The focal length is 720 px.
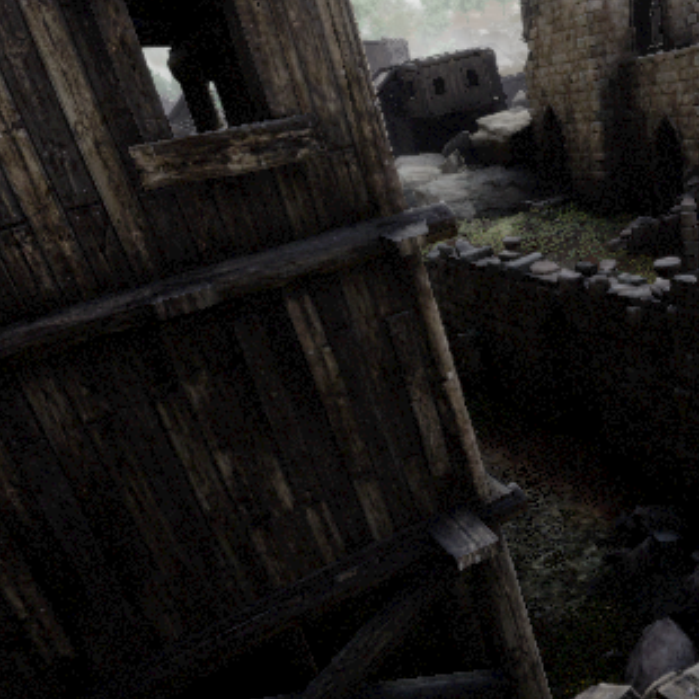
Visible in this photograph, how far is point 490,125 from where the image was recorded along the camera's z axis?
3862cm

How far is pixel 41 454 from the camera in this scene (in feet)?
17.9

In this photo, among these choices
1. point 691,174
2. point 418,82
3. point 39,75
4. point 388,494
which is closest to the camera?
point 39,75

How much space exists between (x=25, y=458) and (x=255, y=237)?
2.27m

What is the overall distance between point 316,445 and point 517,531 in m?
8.52

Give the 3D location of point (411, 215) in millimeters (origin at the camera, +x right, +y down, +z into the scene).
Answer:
(553, -1075, 6014)

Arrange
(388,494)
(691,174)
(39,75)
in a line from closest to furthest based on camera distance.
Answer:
(39,75), (388,494), (691,174)

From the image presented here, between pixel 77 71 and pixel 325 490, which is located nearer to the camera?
pixel 77 71

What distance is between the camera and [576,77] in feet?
102

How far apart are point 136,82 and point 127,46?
217mm

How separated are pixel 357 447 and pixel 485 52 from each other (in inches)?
1835

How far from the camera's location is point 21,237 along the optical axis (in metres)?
5.25

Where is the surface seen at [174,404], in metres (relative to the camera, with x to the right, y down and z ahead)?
(-1.27, 0.45, 5.71)

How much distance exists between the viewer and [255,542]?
6132 mm

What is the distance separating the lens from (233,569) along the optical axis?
6098 millimetres

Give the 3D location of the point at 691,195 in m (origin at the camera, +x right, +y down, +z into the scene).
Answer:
(13.39, -5.97, 26.97)

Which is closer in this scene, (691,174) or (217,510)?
(217,510)

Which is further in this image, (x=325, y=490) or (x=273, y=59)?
(x=325, y=490)

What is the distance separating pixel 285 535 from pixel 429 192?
102 ft

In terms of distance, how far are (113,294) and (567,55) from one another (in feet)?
101

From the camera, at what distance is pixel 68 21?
5124 millimetres

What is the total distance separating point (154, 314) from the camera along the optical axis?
525cm

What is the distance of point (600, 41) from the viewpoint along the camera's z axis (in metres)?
29.6
